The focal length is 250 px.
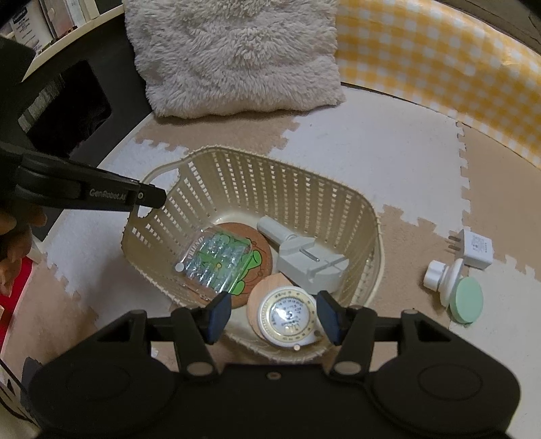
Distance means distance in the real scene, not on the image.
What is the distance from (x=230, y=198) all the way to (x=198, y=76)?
0.220 m

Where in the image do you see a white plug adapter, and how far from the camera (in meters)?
(475, 248), 0.220 meters

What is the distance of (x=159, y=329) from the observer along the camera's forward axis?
3.25 inches

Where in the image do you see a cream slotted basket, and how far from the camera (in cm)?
(304, 172), 19.9 cm

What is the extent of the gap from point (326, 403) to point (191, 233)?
0.257 m

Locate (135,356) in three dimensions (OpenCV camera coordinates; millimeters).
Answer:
(-38, 34, 55)

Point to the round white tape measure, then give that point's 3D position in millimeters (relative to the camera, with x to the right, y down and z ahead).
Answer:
(287, 317), at (9, 69, 197)

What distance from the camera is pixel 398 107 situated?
38.8 cm

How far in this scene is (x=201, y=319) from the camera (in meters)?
0.097

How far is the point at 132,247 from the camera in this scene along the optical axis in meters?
0.194

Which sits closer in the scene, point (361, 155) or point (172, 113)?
point (361, 155)

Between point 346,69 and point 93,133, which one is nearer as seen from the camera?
point 93,133

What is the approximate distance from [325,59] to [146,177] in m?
0.328

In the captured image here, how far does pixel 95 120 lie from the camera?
1.135 feet

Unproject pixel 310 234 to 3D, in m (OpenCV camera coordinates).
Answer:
(0.036, 0.001, 0.263)

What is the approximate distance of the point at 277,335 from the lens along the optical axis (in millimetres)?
191

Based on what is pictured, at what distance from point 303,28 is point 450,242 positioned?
13.71 inches

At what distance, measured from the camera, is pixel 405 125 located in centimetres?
36.0

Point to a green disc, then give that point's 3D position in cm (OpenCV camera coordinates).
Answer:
(460,288), at (18.9, 5.6, 20.3)

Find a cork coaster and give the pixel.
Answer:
(262,248)

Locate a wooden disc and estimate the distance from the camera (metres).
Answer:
(265, 290), 0.222 metres

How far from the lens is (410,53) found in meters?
0.302
